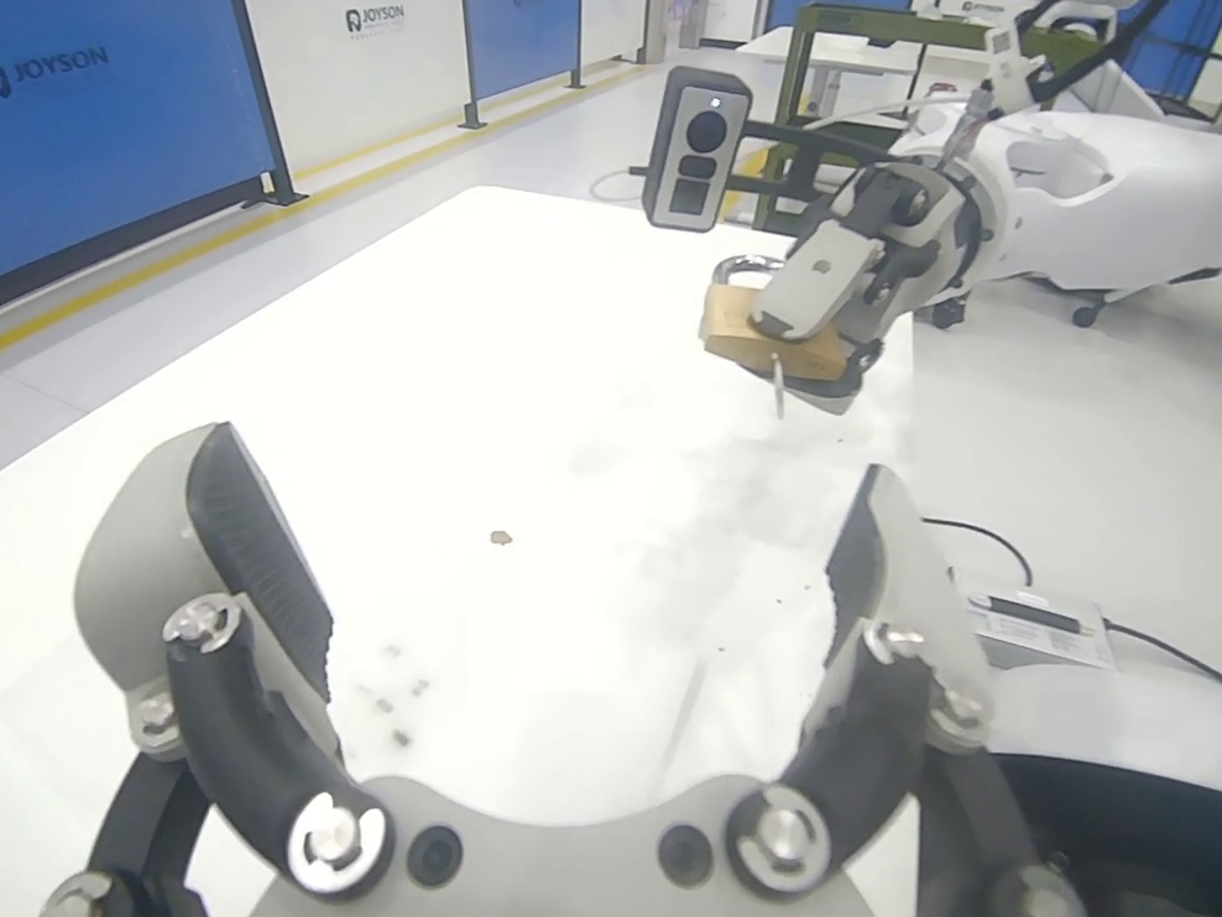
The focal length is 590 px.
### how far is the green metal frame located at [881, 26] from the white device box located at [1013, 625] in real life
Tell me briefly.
Close to 148.1cm.

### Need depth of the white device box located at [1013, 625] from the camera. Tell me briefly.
92.1cm.

